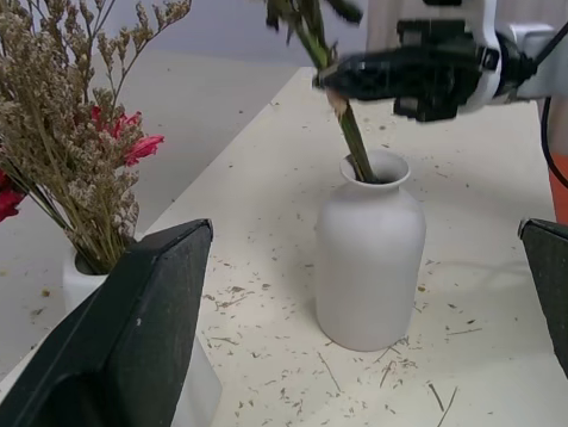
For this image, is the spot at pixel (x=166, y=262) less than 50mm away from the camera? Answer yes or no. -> No
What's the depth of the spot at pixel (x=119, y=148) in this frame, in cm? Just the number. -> 17.5
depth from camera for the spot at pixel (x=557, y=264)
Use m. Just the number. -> 0.084
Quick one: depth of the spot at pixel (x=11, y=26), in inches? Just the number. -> 5.9
